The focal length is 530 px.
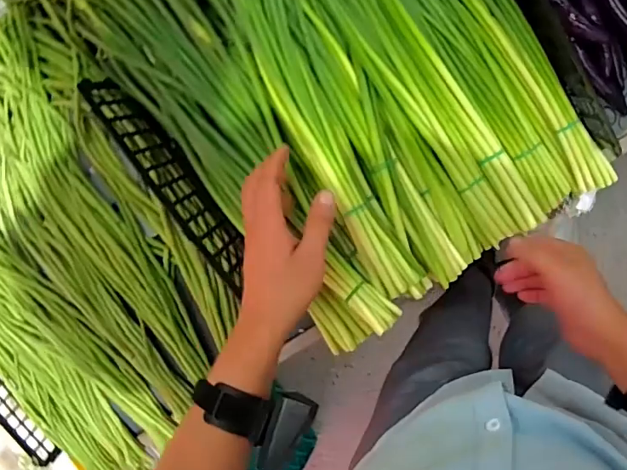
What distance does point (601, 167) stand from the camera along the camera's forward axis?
48.0 centimetres

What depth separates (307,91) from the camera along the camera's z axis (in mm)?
503

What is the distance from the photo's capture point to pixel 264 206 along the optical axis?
43.3 centimetres

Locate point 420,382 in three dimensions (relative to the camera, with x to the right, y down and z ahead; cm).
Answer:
(13.6, 18.9, 64.6)

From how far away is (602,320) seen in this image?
0.38 m

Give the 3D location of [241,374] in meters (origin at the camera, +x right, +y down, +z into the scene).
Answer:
(-0.060, 0.111, 0.411)

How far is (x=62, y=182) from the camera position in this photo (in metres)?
0.64

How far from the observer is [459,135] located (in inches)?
20.21

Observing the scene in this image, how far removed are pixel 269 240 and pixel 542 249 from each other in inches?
9.55

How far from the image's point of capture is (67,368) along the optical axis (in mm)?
738

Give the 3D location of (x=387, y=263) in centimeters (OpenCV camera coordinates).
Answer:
(7.1, 2.7, 50.3)

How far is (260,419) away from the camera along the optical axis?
0.42 metres

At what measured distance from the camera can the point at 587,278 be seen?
16.05 inches
